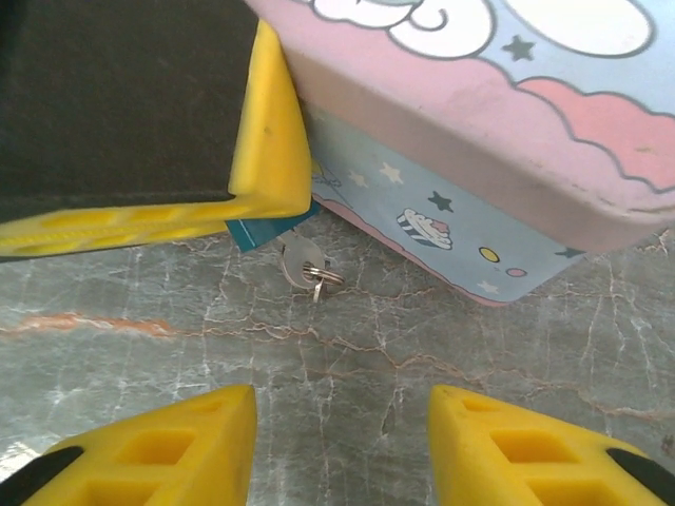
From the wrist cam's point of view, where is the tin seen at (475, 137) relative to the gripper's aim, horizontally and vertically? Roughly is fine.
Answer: 2 centimeters to the right, 6 centimeters up
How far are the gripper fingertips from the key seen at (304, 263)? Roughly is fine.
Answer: 7 centimeters
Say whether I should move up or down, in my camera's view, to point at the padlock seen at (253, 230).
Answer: Up
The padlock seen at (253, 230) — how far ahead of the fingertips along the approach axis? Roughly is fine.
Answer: 2 centimeters
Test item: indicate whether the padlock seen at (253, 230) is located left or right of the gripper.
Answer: Left
